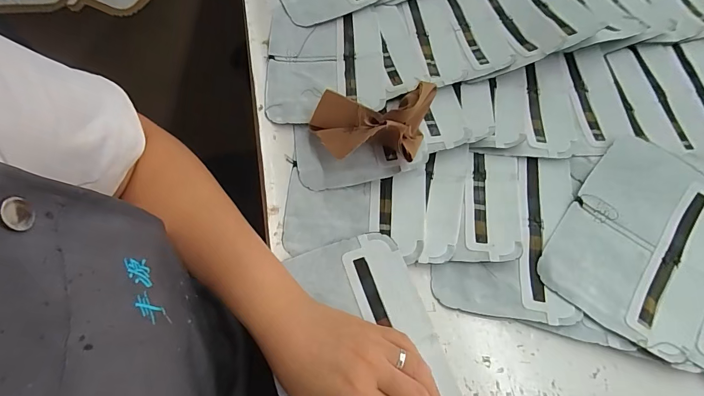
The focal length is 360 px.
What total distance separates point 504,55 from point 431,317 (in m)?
0.30

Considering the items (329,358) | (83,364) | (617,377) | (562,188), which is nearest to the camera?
(83,364)

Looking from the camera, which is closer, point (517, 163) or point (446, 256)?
point (446, 256)

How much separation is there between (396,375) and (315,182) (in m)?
0.18

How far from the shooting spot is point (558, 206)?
35.1 cm

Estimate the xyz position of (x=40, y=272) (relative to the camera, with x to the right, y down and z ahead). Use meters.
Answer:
(-0.130, 0.031, 0.151)

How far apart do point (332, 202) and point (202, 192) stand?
116 millimetres

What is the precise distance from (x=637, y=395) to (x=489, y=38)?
0.38m

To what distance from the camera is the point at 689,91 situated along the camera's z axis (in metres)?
0.41

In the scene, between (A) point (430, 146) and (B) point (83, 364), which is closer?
(B) point (83, 364)

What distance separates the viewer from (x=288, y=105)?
1.275ft

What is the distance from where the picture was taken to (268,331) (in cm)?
25.6

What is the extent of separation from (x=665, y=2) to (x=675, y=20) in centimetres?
4.0

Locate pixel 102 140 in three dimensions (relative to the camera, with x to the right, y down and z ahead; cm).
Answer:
(-16.5, -3.8, 23.9)

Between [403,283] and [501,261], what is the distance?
90mm

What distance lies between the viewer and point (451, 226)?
0.34m

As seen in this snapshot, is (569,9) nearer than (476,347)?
No

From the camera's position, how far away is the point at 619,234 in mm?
337

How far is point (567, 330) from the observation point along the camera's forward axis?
0.990 ft

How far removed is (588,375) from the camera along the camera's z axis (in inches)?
11.52

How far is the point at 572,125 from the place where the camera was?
0.39 meters

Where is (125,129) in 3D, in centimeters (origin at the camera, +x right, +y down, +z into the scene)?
(-16.2, -4.9, 25.9)

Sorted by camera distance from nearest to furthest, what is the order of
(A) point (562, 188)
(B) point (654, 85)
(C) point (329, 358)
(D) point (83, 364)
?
(D) point (83, 364), (C) point (329, 358), (A) point (562, 188), (B) point (654, 85)
